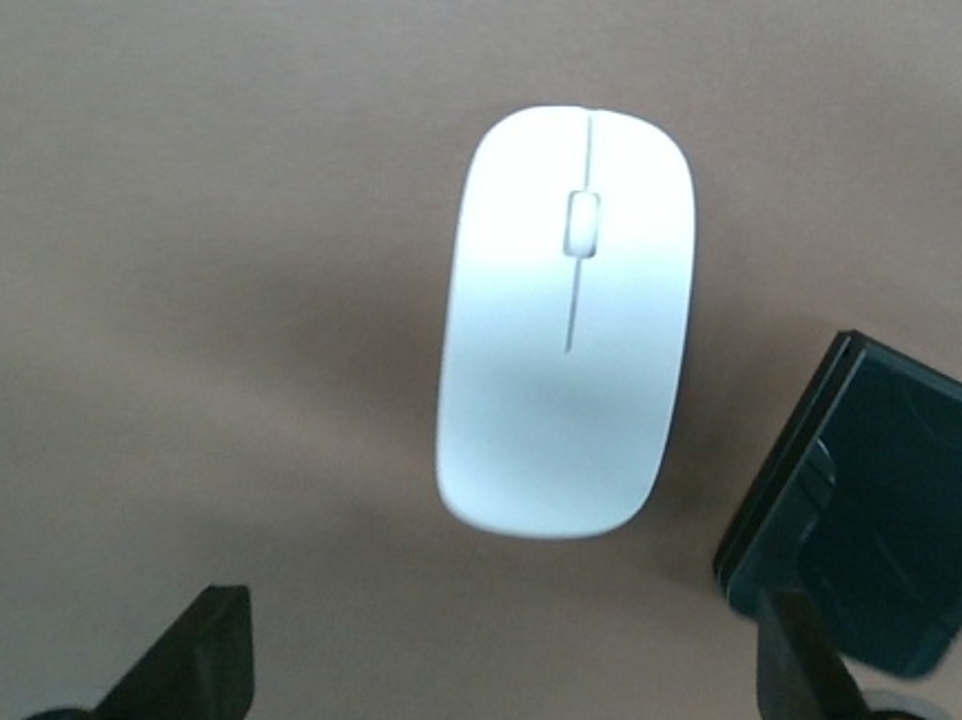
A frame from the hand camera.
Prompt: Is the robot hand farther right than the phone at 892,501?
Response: No

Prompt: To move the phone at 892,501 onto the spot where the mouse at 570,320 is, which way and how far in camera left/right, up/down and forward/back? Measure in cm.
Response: 9 left, then 5 up, then 3 back

